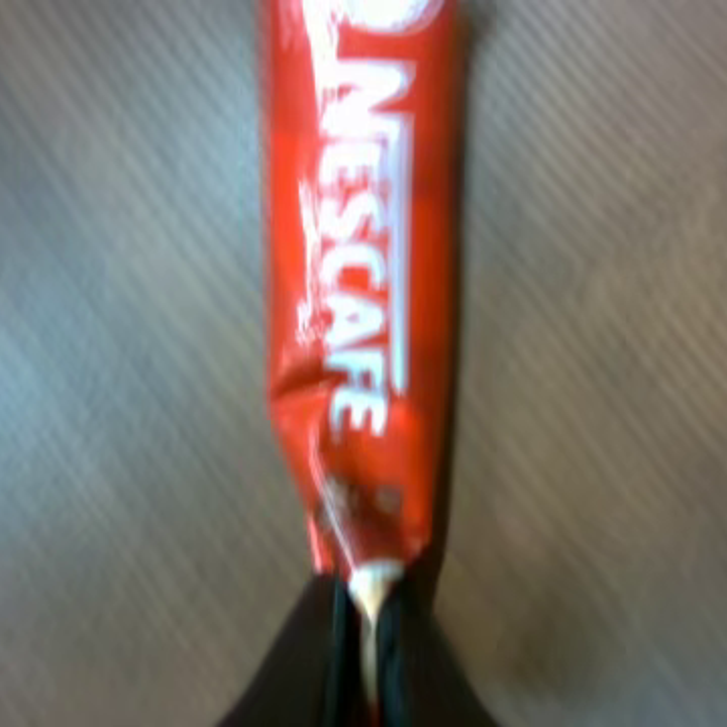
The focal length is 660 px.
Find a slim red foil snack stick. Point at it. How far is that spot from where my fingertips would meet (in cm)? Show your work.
Where the fingertips would meet: pixel (360, 602), depth ~ 9.5 cm
Slim red foil snack stick: pixel (360, 99), depth ~ 8.7 cm
Forward = object depth - fingertip depth = 8.7 - 9.5 = -0.8 cm
Right of the fingertips ~ 0.0 cm
Down from the fingertips ~ -7.0 cm
Distance = sqrt(forward**2 + right**2 + down**2) = sqrt((-0.8)**2 + 0.0**2 + (-7.0)**2) = 7.0 cm
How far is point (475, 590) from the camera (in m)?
0.095
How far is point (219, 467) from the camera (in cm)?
10.0
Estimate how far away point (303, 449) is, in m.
0.090
